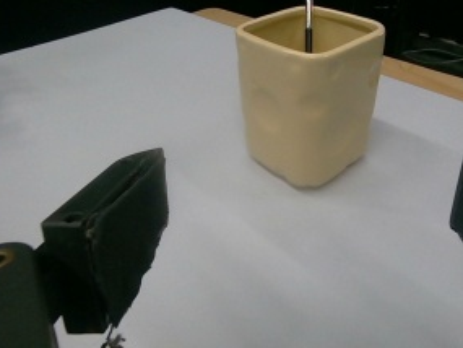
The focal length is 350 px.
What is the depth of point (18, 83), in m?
0.43
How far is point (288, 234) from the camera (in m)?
0.24
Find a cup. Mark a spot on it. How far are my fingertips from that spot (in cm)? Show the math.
Where the fingertips would meet: pixel (301, 180), depth ≈ 11.2 cm
Cup: pixel (307, 95), depth ≈ 21.3 cm
Ahead = object depth − fingertip depth = 21.3 − 11.2 = 10.1 cm
Right of the fingertips ≈ 1.2 cm
Down from the fingertips ≈ -4.4 cm
Distance = √(ahead² + right² + down²) = √(10.1² + 1.2² + (-4.4)²) = 11.1 cm
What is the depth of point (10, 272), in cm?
5.6
